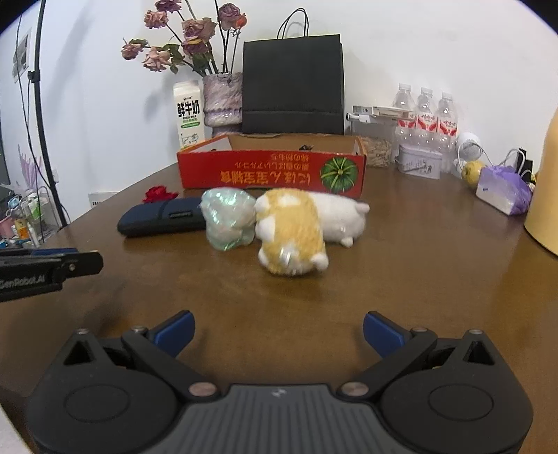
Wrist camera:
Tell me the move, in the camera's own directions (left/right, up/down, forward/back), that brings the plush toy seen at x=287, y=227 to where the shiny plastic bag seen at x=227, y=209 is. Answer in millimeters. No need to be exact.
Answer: 59 to the left, 24 up and 48 forward
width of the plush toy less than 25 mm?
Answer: no
